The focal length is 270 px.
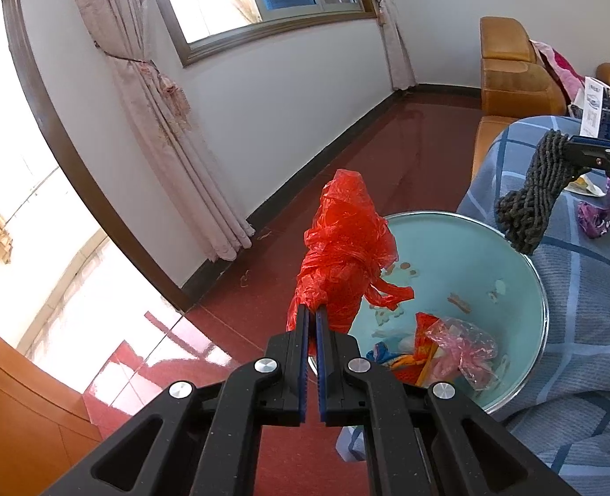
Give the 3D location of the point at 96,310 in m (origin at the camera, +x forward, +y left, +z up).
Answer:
(1.386, 1.389, -0.419)

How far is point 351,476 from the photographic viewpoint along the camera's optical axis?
55.1 cm

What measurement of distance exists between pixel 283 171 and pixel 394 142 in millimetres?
843

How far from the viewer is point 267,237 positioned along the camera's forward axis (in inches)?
52.45

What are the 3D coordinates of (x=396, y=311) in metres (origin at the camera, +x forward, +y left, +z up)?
(0.383, -0.135, -0.095)

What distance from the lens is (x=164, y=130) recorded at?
740mm

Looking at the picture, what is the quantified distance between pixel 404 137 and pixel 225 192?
4.416ft

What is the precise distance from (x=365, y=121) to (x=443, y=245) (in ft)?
6.26

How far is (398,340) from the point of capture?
39.1 cm

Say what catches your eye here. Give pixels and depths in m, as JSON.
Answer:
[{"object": "crumpled red plastic bag", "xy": [348, 247], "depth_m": 0.132}, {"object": "pale blue trash bin", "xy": [527, 264], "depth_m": 0.192}, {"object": "pink bag", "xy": [459, 348], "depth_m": 0.275}]

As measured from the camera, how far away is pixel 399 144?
5.471 feet

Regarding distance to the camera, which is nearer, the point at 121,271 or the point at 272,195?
the point at 272,195

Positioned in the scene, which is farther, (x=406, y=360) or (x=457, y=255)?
(x=406, y=360)

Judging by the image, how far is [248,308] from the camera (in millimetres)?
1058

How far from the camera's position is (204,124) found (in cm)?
97.7

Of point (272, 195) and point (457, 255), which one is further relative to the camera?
point (272, 195)

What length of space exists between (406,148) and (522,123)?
1.35m

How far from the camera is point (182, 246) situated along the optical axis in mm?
1029
